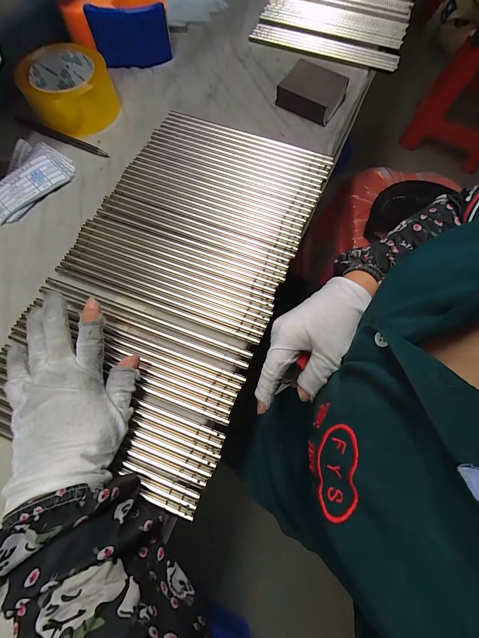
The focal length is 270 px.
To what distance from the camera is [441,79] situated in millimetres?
1098

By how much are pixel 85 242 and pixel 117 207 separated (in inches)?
2.22

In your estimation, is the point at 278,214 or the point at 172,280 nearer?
the point at 172,280

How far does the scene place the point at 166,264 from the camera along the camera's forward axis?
294 millimetres

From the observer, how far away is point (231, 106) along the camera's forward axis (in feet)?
1.21

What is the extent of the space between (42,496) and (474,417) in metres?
0.24

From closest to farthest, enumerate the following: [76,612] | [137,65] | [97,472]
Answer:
1. [76,612]
2. [97,472]
3. [137,65]

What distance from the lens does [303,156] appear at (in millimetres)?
343

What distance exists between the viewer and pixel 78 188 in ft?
1.09

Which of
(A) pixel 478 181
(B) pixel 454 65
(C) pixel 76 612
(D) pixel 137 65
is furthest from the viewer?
(A) pixel 478 181

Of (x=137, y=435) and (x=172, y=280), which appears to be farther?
(x=172, y=280)

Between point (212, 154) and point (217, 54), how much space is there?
0.651 feet

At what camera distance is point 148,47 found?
1.257 ft

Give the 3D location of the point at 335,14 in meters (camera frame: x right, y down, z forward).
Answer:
(0.157, -0.497, 0.440)

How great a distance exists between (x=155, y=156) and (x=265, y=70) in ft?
0.76

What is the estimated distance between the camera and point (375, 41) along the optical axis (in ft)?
1.40

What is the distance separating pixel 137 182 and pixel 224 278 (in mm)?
169

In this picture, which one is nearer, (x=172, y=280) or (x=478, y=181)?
(x=172, y=280)

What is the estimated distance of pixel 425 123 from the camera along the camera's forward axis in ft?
3.92

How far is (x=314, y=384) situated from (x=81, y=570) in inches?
7.64

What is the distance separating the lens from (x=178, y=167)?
0.34 meters

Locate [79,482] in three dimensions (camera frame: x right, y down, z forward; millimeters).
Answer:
(-108, 111, 183)

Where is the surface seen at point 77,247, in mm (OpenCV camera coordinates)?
(-180, -80, 299)
